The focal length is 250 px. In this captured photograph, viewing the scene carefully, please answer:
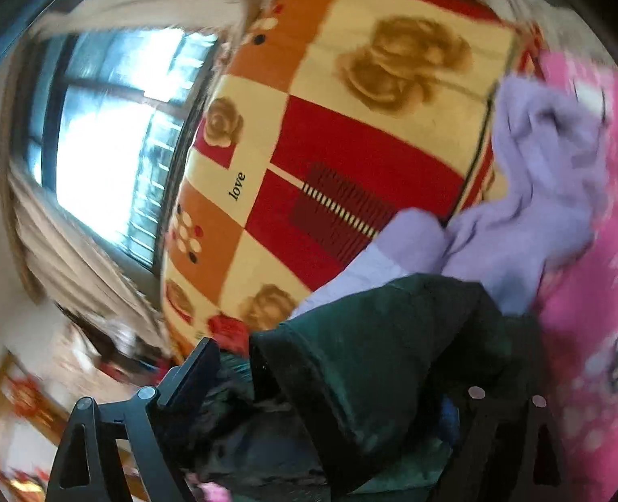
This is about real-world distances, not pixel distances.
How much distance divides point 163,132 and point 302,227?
99.9 centimetres

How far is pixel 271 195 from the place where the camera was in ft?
1.341

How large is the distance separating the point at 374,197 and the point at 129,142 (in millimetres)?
1269

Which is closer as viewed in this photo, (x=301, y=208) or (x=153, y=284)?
(x=301, y=208)

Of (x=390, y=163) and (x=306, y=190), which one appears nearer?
(x=390, y=163)

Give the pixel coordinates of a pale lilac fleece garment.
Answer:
[547, 197]

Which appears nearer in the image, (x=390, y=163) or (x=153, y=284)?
(x=390, y=163)

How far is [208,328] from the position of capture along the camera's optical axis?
2.145ft

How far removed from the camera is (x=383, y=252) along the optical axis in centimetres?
29.4

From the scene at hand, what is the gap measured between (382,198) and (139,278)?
107.4cm

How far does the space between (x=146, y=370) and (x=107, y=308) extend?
477 millimetres

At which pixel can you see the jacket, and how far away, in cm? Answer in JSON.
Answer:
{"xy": [385, 350], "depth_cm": 7.7}

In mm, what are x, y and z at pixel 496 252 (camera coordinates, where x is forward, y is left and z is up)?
(206, -196, 3)

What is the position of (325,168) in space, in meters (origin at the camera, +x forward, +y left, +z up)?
(0.345, -0.024, 0.119)

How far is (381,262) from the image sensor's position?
0.967ft

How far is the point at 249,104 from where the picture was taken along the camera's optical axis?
37.5cm

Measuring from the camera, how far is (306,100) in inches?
12.75

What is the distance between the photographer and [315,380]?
0.069m

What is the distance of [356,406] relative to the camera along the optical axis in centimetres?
6.4
